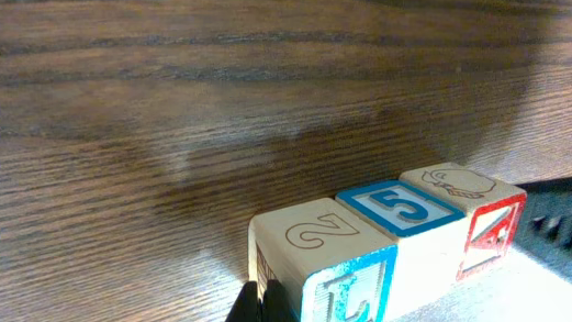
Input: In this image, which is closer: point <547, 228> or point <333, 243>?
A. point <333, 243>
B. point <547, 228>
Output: A
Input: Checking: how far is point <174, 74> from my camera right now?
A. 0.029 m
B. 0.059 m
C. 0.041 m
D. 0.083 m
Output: D
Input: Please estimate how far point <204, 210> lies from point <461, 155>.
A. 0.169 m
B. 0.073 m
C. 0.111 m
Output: C
